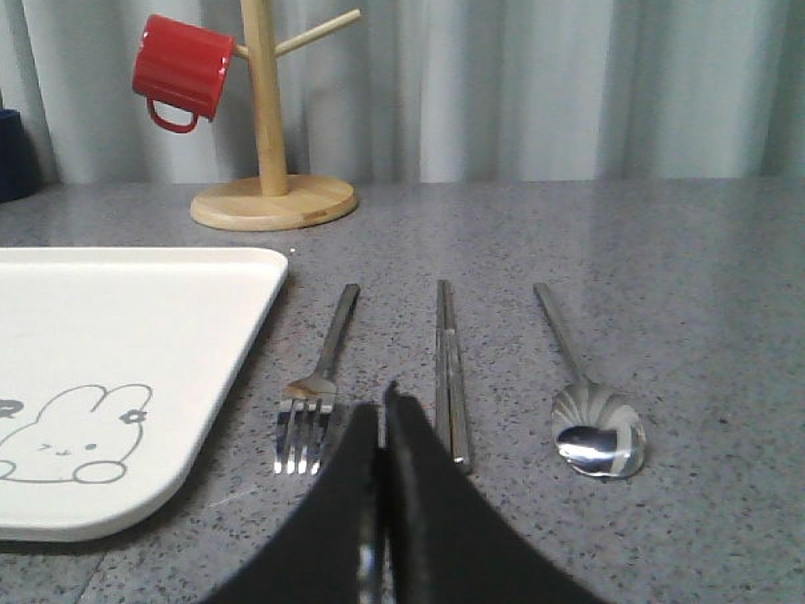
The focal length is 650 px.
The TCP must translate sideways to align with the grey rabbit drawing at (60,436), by 14 centimeters to the left.
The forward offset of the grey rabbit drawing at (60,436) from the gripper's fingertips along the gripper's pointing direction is 14 centimeters.
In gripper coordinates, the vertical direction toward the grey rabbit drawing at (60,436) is down.
